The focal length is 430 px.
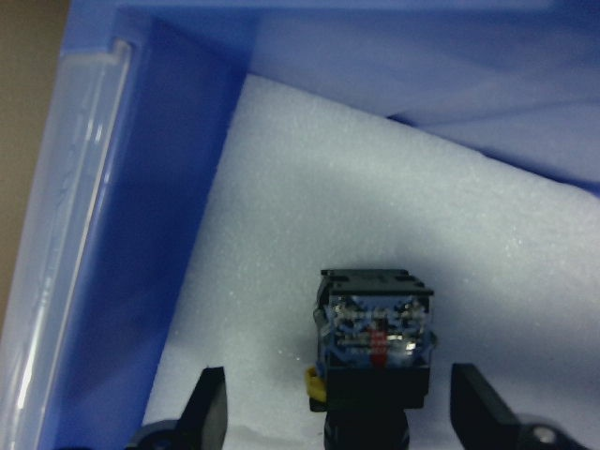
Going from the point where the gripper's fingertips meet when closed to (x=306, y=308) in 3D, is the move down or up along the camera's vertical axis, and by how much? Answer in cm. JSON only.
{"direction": "up", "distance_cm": 2.6}

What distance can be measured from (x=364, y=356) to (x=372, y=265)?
3.7 centimetres

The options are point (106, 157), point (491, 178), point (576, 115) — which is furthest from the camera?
point (491, 178)

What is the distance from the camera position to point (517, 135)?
108 millimetres

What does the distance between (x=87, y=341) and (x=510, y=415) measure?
0.397ft

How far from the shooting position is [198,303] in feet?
0.532

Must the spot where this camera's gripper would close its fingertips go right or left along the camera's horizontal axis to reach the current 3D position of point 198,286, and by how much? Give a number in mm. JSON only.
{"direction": "left", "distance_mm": 51}

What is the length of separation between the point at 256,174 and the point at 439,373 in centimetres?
10.5

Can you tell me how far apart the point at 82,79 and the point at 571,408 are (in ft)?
0.690

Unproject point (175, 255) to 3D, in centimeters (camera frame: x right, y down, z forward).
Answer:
(-4.4, 1.0, 15.2)

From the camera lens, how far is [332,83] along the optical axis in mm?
120

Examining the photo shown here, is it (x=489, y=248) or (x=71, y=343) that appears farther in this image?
(x=489, y=248)

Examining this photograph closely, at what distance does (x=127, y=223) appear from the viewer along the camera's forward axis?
0.413ft

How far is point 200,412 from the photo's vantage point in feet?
0.407

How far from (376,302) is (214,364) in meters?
0.071

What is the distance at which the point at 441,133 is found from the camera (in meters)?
0.143

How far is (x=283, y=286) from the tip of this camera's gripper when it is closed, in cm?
4.0

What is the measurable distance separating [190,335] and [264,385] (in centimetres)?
3.5

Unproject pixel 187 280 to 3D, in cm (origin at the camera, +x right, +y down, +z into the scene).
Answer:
(-4.2, 2.0, 16.1)

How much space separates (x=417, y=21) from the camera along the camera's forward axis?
0.195 ft

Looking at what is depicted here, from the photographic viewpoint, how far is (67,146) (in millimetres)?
122

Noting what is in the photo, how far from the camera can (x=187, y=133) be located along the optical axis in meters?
0.135

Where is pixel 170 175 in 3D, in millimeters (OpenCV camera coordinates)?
(-41, -16, 134)

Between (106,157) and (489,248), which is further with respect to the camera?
(489,248)

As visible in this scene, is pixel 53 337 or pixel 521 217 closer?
pixel 53 337

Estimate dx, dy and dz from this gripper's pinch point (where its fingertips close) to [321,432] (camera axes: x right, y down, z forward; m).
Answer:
(-0.005, 0.025, 0.013)

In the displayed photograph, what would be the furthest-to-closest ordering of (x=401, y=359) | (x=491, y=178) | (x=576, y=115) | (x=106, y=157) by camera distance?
(x=491, y=178) → (x=401, y=359) → (x=106, y=157) → (x=576, y=115)
